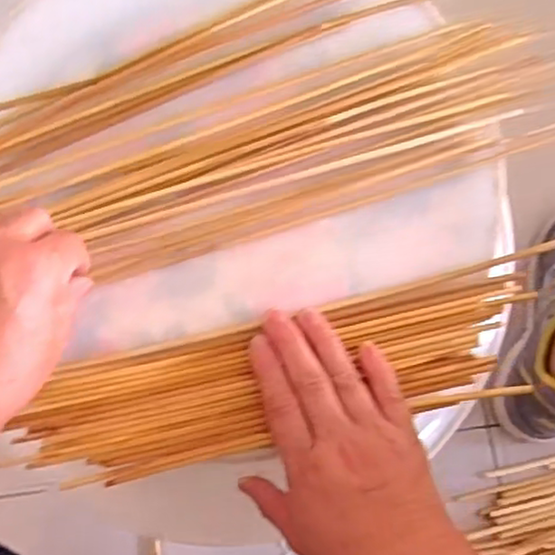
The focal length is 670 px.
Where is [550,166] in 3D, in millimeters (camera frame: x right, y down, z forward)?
(328, -131, 892)

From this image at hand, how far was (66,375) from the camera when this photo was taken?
14.43 inches

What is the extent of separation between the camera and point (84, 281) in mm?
375

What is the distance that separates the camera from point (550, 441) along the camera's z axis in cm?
69.5

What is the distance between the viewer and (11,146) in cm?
40.8

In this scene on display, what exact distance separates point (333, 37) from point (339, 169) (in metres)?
0.09

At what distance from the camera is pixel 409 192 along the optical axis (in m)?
0.42

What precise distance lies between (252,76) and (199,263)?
130mm

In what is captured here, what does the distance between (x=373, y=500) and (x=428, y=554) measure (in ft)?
0.12

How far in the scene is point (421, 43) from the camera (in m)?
0.45

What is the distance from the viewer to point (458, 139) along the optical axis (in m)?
0.43

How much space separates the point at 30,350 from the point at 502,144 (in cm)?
30.0

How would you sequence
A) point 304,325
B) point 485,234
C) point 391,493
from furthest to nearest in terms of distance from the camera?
point 485,234 > point 304,325 > point 391,493

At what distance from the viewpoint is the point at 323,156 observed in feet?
1.39

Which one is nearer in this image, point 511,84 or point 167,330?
point 167,330

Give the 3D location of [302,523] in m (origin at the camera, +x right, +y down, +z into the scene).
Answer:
(0.014, 0.134, 0.356)

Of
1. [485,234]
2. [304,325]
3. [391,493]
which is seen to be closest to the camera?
[391,493]

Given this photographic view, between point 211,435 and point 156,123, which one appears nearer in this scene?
point 211,435

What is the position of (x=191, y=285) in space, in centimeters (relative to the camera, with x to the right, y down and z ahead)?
(-5.1, 0.5, 39.4)

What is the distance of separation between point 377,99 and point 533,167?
51.2 cm

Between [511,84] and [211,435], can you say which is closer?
[211,435]

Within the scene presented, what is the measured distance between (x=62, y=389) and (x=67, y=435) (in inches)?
1.04

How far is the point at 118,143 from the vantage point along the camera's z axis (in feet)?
1.39
